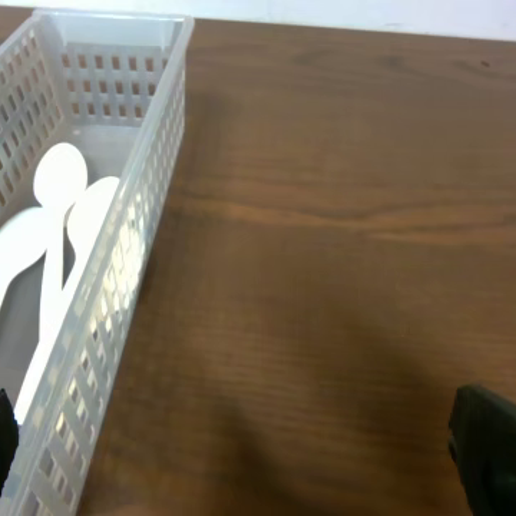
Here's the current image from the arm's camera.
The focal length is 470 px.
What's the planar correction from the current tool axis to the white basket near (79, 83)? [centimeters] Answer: Move the gripper 11.9 cm left and 4.2 cm up.
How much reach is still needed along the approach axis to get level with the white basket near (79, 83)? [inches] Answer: Estimated 12.9 in.
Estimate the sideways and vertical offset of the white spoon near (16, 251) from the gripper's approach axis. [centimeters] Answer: The sideways and vertical offset from the gripper's axis to the white spoon near (16, 251) is 13.5 cm left and 5.0 cm down.
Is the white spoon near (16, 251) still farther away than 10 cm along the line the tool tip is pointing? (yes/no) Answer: Yes
